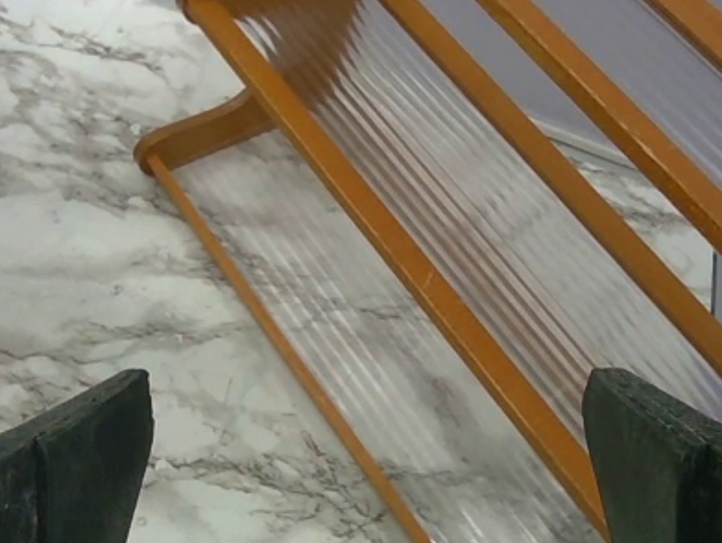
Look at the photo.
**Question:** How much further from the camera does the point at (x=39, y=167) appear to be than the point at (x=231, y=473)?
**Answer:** 4 inches.

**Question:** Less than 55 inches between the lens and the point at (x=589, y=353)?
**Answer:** Yes.

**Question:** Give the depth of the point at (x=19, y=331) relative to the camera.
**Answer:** 20 inches.

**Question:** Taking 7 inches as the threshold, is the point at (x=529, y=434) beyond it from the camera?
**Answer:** Yes.

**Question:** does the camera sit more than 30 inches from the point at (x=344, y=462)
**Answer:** No.

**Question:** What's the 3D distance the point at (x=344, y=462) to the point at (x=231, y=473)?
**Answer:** 3 inches.

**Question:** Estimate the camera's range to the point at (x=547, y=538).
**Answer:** 19 inches.

